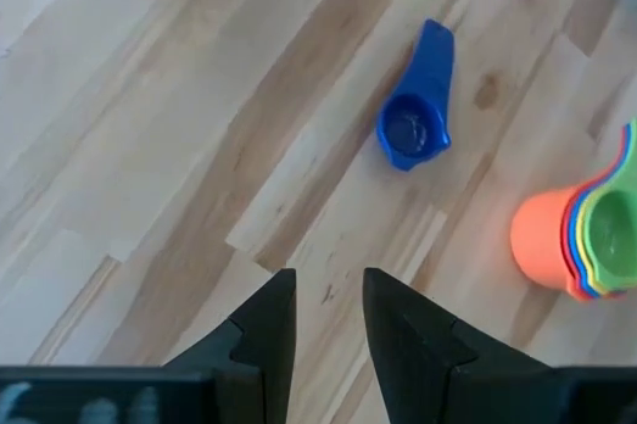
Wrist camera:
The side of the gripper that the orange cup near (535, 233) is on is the right.
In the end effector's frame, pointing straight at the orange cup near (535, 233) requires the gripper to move down.
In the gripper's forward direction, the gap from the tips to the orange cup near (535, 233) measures 0.174 m.
